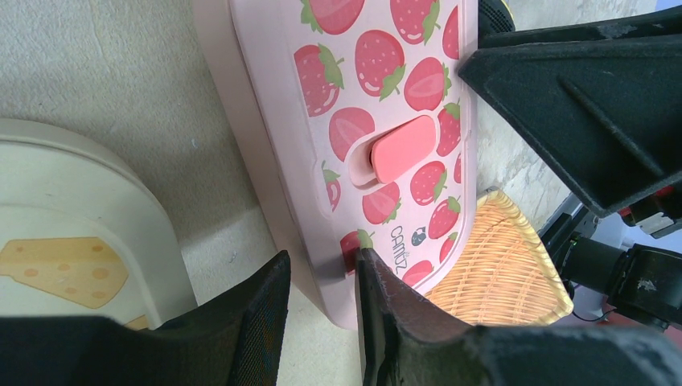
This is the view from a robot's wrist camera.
In the photo, the wicker tray seen at <500, 289> is found to the right of the gripper.
Straight-line range from the fingertips to the strawberry-print lid seen at <354, 66>: 0.076 m.
The approach-axis offset between the TCP and the wicker tray seen at <500, 289> is 0.076 m.
